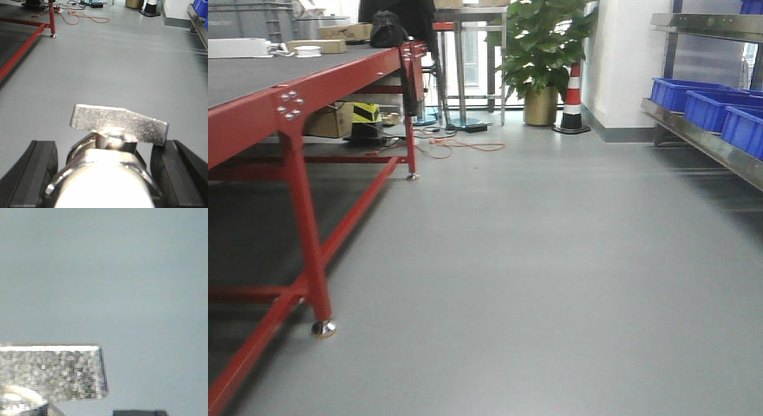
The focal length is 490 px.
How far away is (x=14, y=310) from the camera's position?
5.582 ft

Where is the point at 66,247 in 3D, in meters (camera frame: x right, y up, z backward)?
(-0.151, 0.264, -2.017)

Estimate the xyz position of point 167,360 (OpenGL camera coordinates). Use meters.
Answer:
(0.198, -0.154, -1.646)

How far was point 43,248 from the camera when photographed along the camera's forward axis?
1.989 meters

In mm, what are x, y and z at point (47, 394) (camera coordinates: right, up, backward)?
(-14, -20, -122)

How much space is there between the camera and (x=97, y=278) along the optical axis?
1903 millimetres

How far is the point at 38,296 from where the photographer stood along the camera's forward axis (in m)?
1.774

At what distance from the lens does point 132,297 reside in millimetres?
1853

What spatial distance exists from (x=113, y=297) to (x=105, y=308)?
0.073 metres

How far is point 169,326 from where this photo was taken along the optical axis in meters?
1.767

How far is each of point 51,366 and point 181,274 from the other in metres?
1.902

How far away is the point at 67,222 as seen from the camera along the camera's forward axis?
2.155 meters

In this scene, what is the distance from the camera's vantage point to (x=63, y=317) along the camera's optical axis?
171.4cm

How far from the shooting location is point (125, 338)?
66.58 inches
